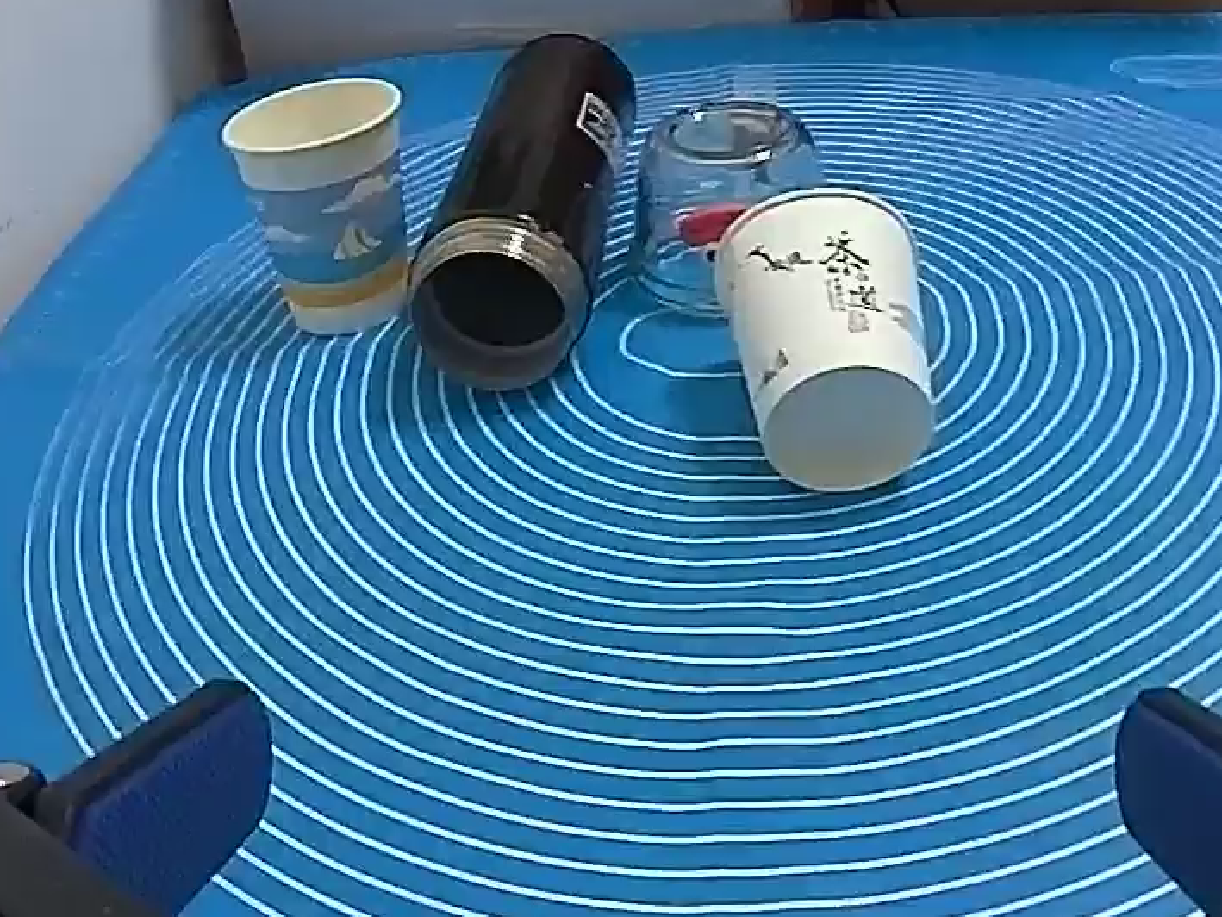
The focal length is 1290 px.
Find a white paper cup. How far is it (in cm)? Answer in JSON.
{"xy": [816, 271], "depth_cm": 39.7}
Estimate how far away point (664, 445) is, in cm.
42.8
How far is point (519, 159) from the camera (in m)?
0.477
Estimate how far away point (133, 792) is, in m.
0.103
